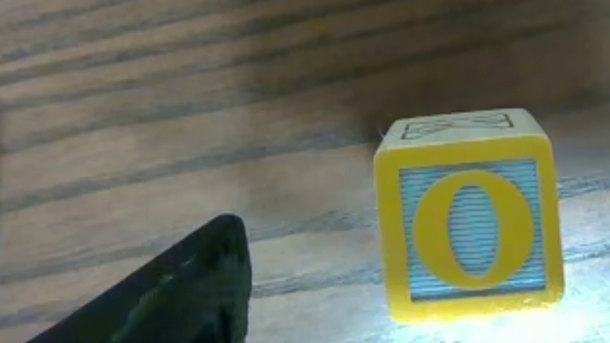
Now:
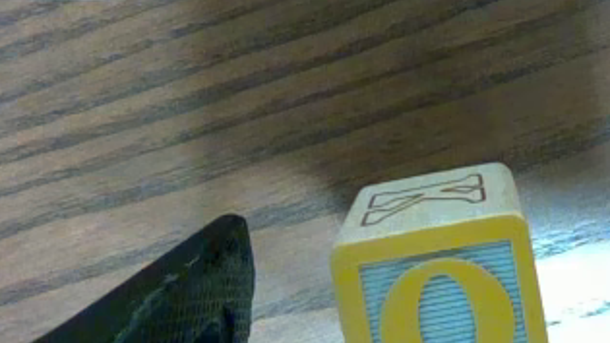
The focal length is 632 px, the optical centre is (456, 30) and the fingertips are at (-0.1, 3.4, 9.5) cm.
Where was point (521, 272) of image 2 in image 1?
[543, 189]
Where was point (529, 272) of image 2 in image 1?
[550, 190]
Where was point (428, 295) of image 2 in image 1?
[459, 203]
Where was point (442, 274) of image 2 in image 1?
[473, 184]
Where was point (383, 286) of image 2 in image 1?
[419, 191]
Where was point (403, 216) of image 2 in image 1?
[440, 134]
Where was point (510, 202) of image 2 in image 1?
[536, 130]
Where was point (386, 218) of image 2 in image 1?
[423, 135]
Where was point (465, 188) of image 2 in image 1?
[494, 121]
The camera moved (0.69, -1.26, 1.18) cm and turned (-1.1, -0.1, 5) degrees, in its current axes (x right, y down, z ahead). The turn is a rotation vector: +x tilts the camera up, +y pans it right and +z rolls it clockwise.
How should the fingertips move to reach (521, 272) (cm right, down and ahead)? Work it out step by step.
Match in image 1: (543, 189)
Lens distortion: small
With the camera's turn undone = (543, 189) rotated by (1.1, 0.1, -5) degrees = (557, 168)
Disparity in y = 168 − 272 = -104 px
Pixels from centre = 168 − 30 = 138 px
Depth = (focal length × move down − pixels from centre × move ahead) / disparity = (632 × (-1.26) − 138 × 1.18) / (-104) = (-796.32 − 162.84) / (-104) = -959.16 / (-104) = 9.2 cm
Right of the camera = (x − centre x) × depth / focal length = (521 − 456) × 9.2 / 632 = 0.9 cm
Down from the camera = (y − centre y) × depth / focal length = (272 − 30) × 9.2 / 632 = 3.5 cm
From the fingertips = (right, down, depth) − fingertips = (0.9, 3.5, 9.2) − (-0.1, 3.4, 9.5) = (1.0, 0.1, -0.3) cm
Between the fingers? yes
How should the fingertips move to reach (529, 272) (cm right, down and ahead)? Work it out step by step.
Match in image 1: (550, 190)
Lens distortion: small
With the camera's turn undone = (550, 190) rotated by (1.1, 0.1, -5) degrees = (564, 168)
Disparity in y = 168 − 272 = -104 px
Pixels from centre = 168 − 30 = 138 px
Depth = (focal length × move down − pixels from centre × move ahead) / disparity = (632 × (-1.26) − 138 × 1.18) / (-104) = (-796.32 − 162.84) / (-104) = -959.16 / (-104) = 9.2 cm
Right of the camera = (x − centre x) × depth / focal length = (529 − 456) × 9.2 / 632 = 1.1 cm
Down from the camera = (y − centre y) × depth / focal length = (272 − 30) × 9.2 / 632 = 3.5 cm
From the fingertips = (right, down, depth) − fingertips = (1.1, 3.5, 9.2) − (-0.1, 3.4, 9.5) = (1.2, 0.1, -0.3) cm
Between the fingers? yes
